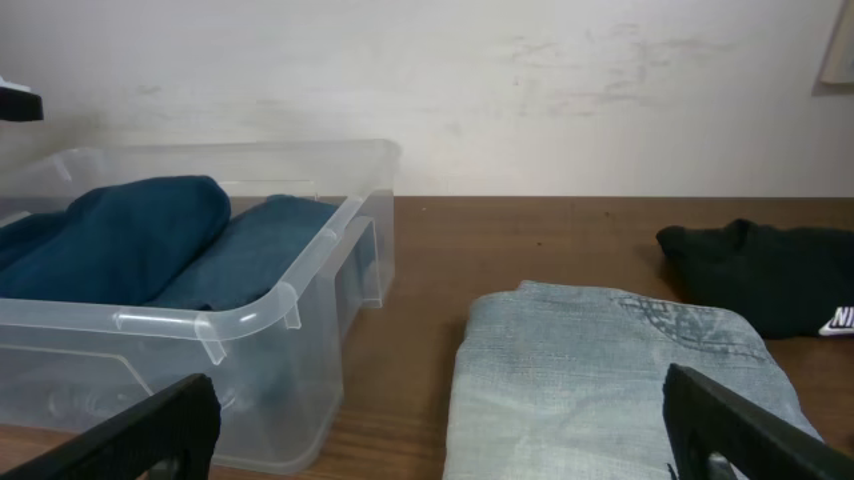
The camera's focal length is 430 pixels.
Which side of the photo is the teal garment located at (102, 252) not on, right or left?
right

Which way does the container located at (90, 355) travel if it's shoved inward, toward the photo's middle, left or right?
right

